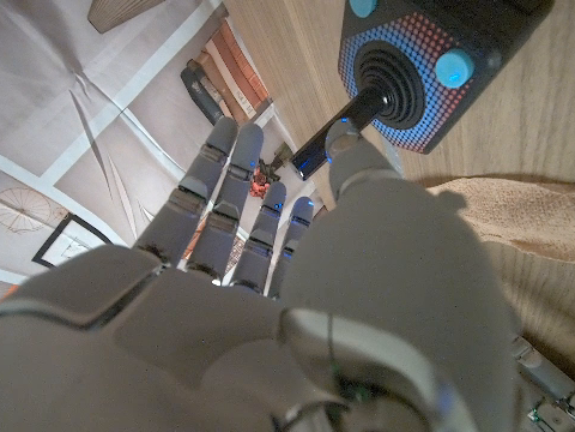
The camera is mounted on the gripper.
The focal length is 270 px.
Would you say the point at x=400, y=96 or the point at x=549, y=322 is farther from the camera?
Probably the point at x=549, y=322.

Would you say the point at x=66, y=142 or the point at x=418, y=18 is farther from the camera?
Probably the point at x=66, y=142.

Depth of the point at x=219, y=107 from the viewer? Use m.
Maybe 0.441 metres.

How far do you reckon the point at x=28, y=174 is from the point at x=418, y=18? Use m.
I'd say 0.474 metres.

